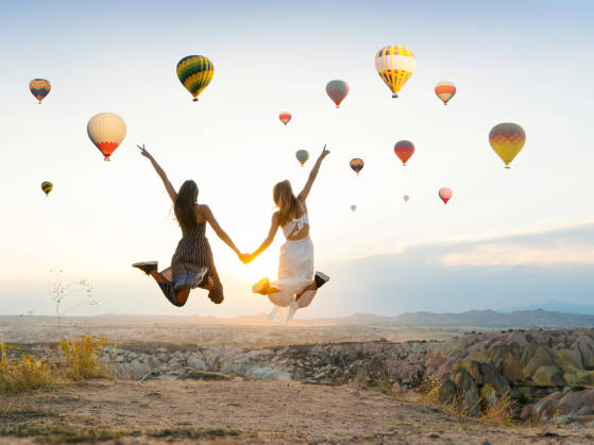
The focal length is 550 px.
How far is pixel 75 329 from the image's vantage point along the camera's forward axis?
5651cm

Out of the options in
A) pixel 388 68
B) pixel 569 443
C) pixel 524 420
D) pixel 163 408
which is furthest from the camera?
pixel 388 68

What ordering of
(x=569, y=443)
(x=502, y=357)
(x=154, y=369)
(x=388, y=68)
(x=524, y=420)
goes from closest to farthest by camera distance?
1. (x=569, y=443)
2. (x=524, y=420)
3. (x=502, y=357)
4. (x=154, y=369)
5. (x=388, y=68)

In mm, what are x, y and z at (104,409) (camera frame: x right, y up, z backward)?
(-3455, -3359, -9831)

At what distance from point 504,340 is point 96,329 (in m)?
43.2

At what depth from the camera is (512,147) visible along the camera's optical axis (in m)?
32.0

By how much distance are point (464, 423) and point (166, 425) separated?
20.6 ft

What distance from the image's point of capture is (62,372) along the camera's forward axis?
13104mm

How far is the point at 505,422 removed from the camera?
1211 cm

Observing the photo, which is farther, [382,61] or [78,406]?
[382,61]

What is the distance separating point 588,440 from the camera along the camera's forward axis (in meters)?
9.15

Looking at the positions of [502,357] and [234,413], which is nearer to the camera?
[234,413]

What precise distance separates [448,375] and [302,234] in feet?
28.3

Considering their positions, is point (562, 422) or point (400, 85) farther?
point (400, 85)

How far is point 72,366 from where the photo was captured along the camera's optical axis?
13.2m

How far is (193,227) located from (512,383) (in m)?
10.2

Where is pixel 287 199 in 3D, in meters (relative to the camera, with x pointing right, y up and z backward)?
(-0.16, 0.40, -9.38)

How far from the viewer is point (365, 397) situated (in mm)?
13988

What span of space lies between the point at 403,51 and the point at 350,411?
26009mm

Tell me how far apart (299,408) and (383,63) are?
25759 mm

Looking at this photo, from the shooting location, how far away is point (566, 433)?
9.76 m

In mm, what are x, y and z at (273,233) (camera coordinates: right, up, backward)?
(-410, -186, -9613)

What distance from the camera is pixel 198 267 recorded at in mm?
9342
